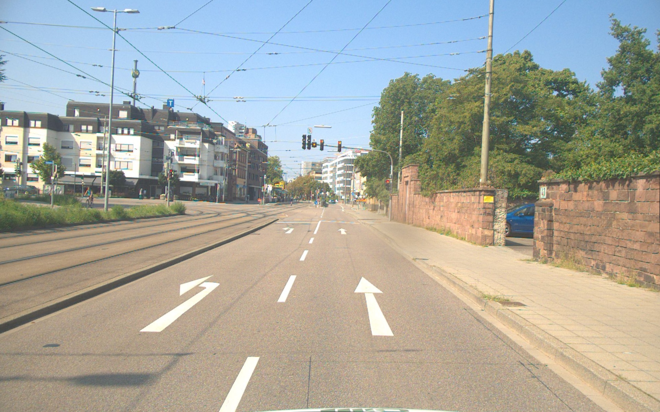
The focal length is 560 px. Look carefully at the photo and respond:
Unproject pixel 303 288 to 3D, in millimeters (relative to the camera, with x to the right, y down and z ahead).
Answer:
(-587, 1473, 10031)

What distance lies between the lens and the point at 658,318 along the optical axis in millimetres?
7165

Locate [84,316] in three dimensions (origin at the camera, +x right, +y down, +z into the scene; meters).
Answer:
(-3.39, 1.46, 7.48)

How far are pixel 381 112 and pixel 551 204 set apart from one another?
150ft

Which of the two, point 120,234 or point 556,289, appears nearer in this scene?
point 556,289

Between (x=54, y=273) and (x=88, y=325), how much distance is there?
14.3ft

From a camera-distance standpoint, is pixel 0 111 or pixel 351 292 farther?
pixel 0 111

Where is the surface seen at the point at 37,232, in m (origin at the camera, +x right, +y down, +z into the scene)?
(-10.44, 1.01, 19.44)

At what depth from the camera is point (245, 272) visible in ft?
40.3

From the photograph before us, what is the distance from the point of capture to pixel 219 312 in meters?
7.81

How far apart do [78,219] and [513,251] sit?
17607mm

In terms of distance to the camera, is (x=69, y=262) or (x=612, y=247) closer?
(x=612, y=247)

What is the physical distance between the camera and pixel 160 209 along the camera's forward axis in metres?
36.4

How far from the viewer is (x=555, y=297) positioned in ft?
28.5

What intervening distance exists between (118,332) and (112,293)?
3.13 metres

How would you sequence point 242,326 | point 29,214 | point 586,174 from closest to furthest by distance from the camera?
point 242,326, point 586,174, point 29,214

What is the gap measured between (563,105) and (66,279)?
38756 mm

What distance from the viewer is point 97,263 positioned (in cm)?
1244

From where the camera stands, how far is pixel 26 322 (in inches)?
269

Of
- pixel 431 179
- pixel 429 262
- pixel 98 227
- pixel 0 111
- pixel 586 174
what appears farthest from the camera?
pixel 0 111

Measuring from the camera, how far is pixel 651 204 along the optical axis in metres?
9.87

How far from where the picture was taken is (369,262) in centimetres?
1442

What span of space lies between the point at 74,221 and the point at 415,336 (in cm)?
2041
